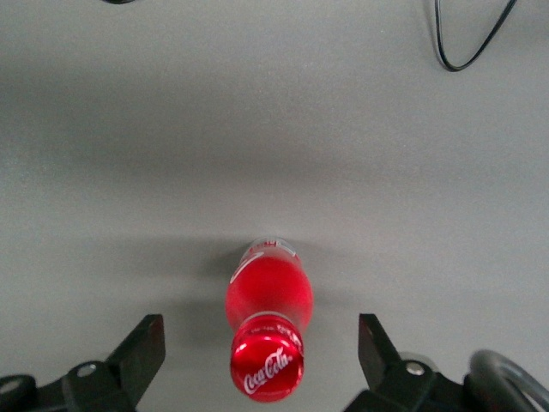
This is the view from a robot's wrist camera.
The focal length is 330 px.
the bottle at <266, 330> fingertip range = 4.0 centimetres
